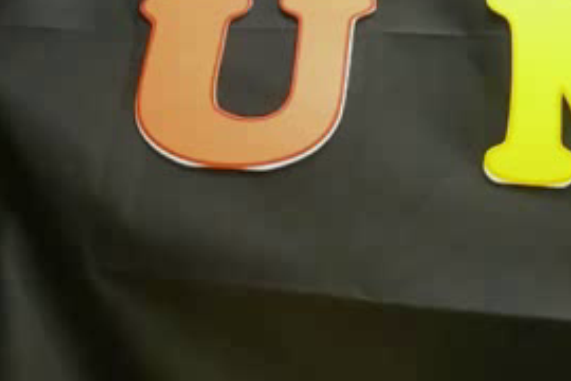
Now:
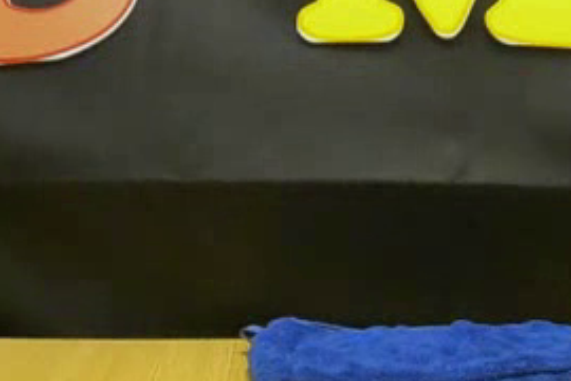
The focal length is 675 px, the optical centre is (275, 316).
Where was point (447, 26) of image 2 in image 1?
out of view
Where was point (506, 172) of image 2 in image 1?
out of view
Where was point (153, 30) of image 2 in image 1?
[351, 152]
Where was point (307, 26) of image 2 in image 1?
[493, 166]
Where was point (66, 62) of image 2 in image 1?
[270, 174]
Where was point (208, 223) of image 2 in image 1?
[390, 338]
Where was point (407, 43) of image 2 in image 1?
out of view
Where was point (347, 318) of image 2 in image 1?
out of view
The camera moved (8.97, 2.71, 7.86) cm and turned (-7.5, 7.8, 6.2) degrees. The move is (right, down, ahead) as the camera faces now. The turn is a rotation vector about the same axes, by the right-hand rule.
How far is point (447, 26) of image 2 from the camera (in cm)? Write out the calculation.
Match in image 1: out of view, so can't triangulate
Depth ≈ 61.2 cm
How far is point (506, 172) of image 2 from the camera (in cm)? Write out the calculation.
Match in image 1: out of view, so can't triangulate
Depth ≈ 62.8 cm
